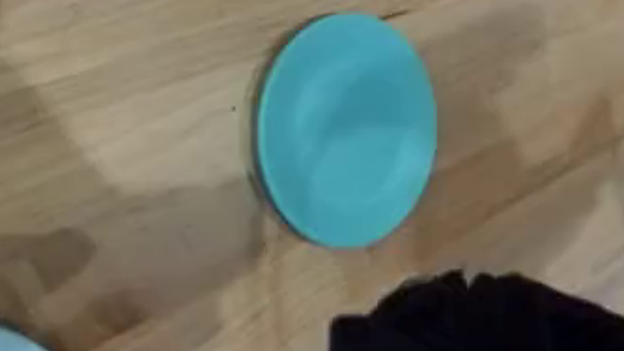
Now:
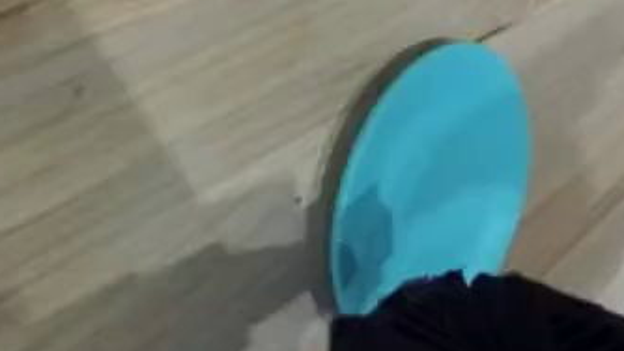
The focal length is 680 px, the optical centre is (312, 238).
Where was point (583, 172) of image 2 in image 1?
[510, 142]
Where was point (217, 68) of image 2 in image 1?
[167, 10]
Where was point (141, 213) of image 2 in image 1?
[117, 94]
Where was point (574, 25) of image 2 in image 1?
[474, 18]
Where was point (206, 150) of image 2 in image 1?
[161, 61]
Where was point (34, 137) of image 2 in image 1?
[51, 34]
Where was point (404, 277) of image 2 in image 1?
[326, 183]
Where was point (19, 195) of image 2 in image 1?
[41, 67]
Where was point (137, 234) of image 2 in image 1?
[115, 107]
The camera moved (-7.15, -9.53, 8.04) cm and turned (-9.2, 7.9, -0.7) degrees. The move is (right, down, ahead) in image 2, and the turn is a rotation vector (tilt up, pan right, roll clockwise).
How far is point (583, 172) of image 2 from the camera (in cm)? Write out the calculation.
Same point in image 1: (510, 142)
Lens distortion: small
With the camera's turn undone = (510, 142) rotated by (9.2, -7.9, 0.7) degrees = (418, 34)
Shift in x = 418 − 583 = -165 px
Pixels from centre = 418 − 312 = 106 px
Depth = (focal length × move right − pixels from centre × move ahead) ÷ shift = (680 × (-7.15) − 106 × 8.04) ÷ (-165) = (-4862 − 852.24) ÷ (-165) = -5714.24 ÷ (-165) = 34.6 cm
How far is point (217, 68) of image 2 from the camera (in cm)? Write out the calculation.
Same point in image 1: (167, 10)
Lens distortion: small
With the camera's turn undone = (167, 10) rotated by (9.2, -7.9, 0.7) degrees = (54, -135)
Shift in y = -135 − 68 = -203 px
Pixels from centre = -135 − 238 = -373 px
Depth = (focal length × move down − pixels from centre × move ahead) ÷ shift = (680 × (-9.53) − (-373) × 8.04) ÷ (-203) = (-6480.4 − (-2998.92)) ÷ (-203) = -3481.48 ÷ (-203) = 17.2 cm
